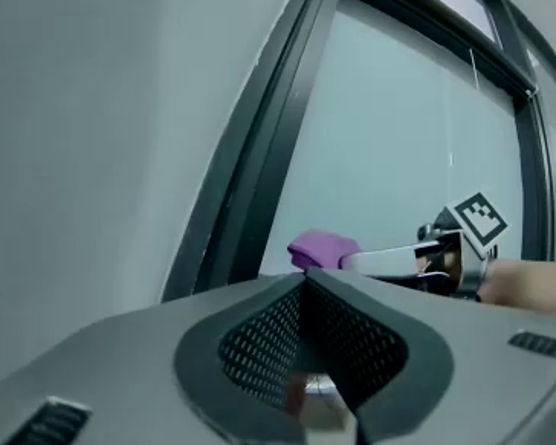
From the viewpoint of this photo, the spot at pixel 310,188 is 15.3 in away.
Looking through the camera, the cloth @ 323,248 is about 10.3 in away.
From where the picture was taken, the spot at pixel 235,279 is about 11.5 in away.
